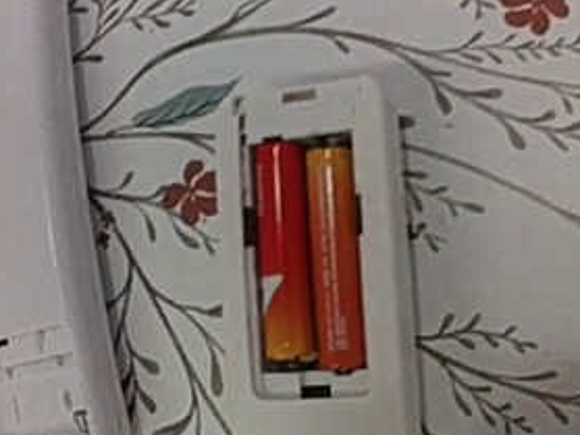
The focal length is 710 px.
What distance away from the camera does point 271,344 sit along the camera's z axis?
135mm

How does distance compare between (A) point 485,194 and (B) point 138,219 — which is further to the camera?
(B) point 138,219

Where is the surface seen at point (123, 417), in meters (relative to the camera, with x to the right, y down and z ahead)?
(-0.040, 0.046, 0.160)

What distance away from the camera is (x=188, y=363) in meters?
0.162

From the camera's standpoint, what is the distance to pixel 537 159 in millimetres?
142

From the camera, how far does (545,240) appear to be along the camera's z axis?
13.9 centimetres

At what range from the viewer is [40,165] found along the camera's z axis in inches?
6.35

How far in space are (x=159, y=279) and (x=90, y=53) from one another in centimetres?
6.4

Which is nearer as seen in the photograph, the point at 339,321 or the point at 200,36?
the point at 339,321

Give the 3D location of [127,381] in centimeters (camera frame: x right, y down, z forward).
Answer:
(-4.0, 3.9, 16.6)

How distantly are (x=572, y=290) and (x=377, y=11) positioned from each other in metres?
0.076

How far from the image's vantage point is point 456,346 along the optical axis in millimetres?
143

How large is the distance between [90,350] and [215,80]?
0.227 ft

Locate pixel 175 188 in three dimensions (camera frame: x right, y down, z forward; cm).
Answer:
(-2.7, -0.7, 16.8)

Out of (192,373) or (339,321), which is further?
(192,373)

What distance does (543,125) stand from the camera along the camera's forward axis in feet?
0.466

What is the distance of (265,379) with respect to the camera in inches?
5.35

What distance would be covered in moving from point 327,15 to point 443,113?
0.037 meters

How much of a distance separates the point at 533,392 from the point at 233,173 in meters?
0.075

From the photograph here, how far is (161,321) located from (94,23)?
81 mm

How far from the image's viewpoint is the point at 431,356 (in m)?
0.144
